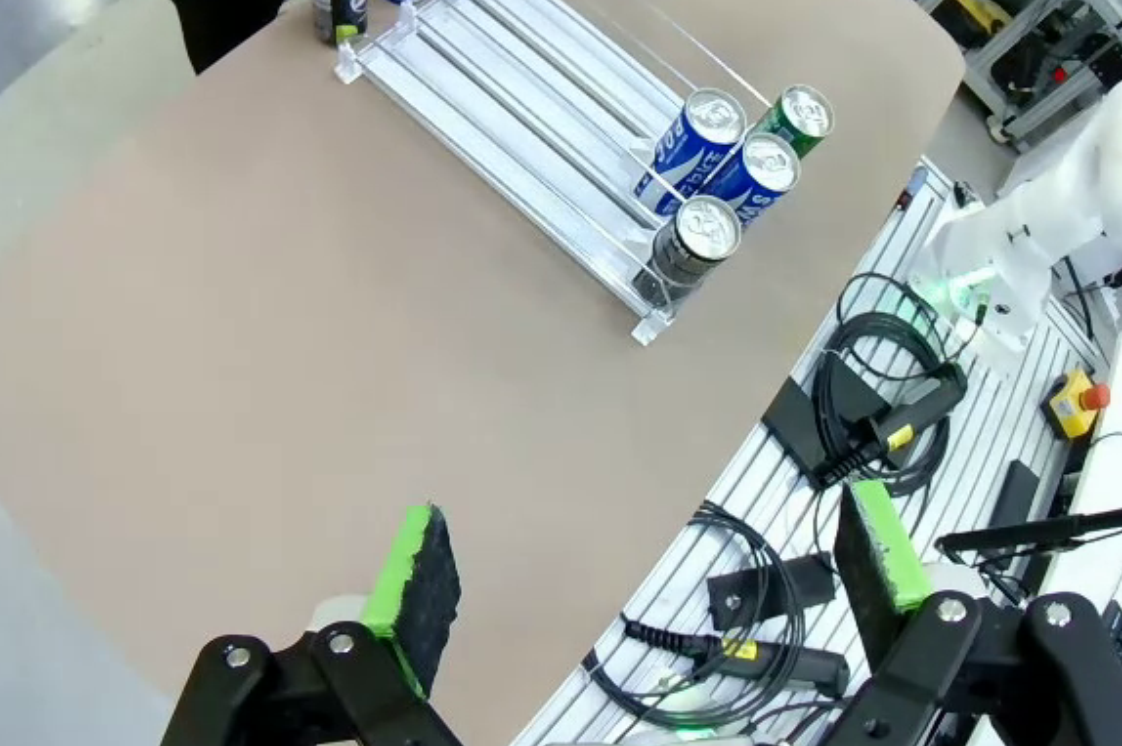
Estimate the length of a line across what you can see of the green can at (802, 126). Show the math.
Physical size: about 4.9 cm
Endpoints: (775, 103), (820, 142)
Size in pixels = sqrt((820 - 775)^2 + (142 - 103)^2) = 60 px
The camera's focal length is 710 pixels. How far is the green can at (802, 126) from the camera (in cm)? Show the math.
Depth = focal length * physical size / size in pixels = 710 * 4.9 / 60 = 58.0 cm
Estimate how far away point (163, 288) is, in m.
0.506
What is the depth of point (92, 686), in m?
1.011
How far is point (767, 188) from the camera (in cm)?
52.8
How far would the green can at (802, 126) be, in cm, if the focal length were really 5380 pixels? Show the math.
Depth = focal length * physical size / size in pixels = 5380 * 4.9 / 60 = 439.4 cm
